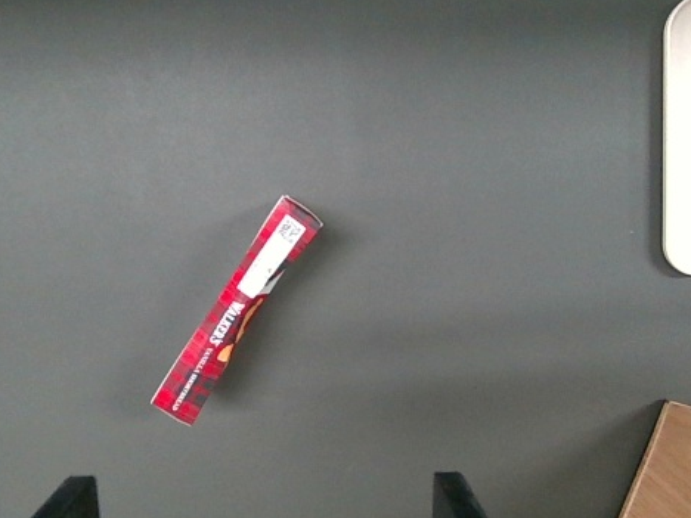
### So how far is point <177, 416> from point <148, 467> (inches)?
Approximately 4.8 inches

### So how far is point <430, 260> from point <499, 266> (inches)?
Approximately 2.8 inches

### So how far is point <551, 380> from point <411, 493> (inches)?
Approximately 7.4 inches

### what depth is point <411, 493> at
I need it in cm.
Approximately 60.0 centimeters

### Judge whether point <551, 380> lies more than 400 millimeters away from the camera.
Yes

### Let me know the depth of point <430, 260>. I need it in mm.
Approximately 579 millimeters

